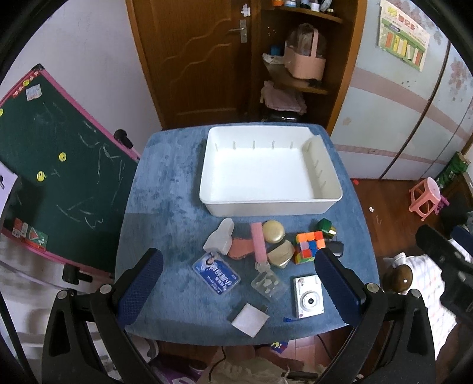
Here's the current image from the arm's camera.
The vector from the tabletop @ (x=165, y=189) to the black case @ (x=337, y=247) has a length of 0.459 m.
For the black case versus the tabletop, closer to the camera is the black case.
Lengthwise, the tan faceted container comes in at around 0.061 m.
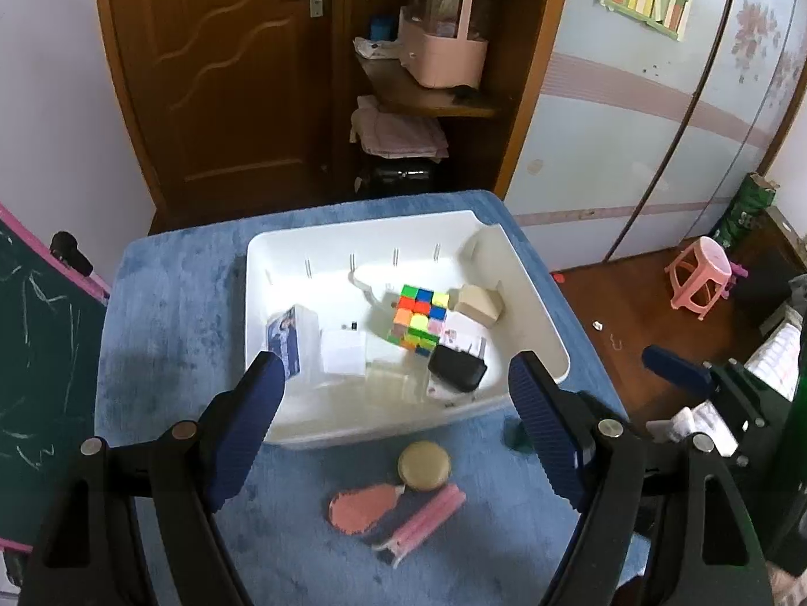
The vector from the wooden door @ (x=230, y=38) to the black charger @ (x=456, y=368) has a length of 1.235 m.
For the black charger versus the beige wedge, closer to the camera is the black charger.
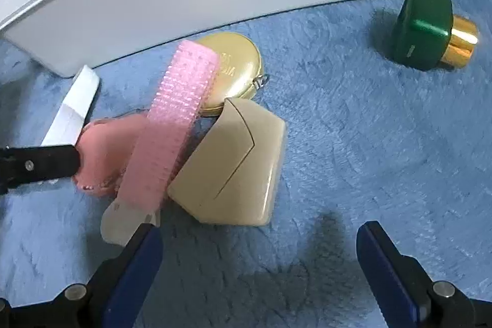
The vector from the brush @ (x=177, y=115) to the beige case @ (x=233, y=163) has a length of 0.035 m.
